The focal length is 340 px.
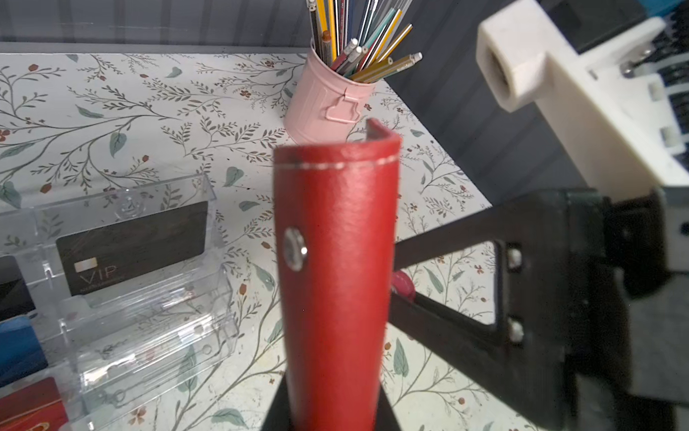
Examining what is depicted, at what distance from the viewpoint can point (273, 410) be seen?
2.66 inches

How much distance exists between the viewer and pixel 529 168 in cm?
57.1

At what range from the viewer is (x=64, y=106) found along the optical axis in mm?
325

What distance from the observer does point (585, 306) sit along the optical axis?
106 mm

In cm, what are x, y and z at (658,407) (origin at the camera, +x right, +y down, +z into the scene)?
(7.5, 4.3, 8.9)

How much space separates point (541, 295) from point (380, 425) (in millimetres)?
69

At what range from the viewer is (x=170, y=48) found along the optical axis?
44.1 cm

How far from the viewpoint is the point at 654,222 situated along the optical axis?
8.7 centimetres

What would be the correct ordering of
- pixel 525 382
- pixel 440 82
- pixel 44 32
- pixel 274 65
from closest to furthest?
pixel 525 382
pixel 44 32
pixel 274 65
pixel 440 82

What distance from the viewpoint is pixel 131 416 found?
0.23 metres

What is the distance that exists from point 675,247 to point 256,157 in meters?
0.38

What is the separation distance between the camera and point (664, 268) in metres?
0.09

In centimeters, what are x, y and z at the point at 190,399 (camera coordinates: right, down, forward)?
(-11.4, 12.6, 25.4)

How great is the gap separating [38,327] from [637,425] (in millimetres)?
270

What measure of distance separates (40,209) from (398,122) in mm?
493

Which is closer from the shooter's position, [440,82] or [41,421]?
[41,421]

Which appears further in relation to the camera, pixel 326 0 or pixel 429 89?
pixel 429 89

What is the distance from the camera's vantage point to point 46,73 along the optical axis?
1.098ft

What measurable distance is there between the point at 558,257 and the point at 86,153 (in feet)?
1.25

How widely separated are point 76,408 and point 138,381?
4.1 cm

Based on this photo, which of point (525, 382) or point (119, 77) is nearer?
point (525, 382)

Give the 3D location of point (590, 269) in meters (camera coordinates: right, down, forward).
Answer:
(0.072, 0.014, 0.104)

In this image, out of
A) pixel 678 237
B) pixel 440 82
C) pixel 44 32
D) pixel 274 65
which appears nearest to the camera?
pixel 678 237
